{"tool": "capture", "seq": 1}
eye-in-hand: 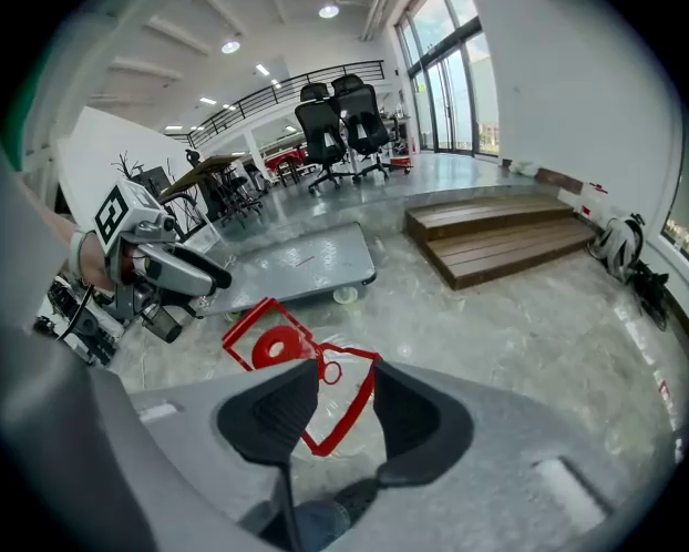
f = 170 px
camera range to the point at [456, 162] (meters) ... 2.15
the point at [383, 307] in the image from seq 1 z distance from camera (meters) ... 0.80
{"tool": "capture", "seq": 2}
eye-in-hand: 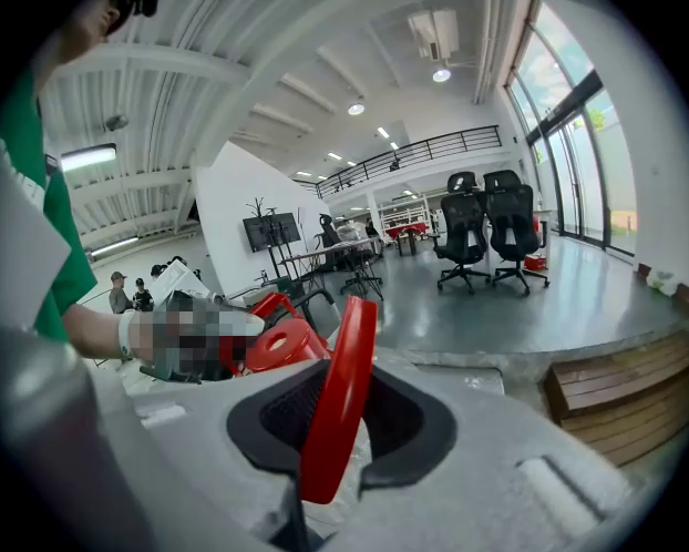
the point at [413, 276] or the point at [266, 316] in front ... point at [266, 316]
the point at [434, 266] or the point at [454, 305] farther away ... point at [434, 266]
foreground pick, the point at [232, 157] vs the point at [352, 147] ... point at [232, 157]
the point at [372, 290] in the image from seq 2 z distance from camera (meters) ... 2.31
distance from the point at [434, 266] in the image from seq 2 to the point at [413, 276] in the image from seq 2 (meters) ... 0.54
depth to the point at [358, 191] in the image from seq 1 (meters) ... 1.52
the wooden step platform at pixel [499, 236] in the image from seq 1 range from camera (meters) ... 0.83
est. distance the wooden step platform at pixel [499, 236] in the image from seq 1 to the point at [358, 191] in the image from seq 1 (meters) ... 1.23
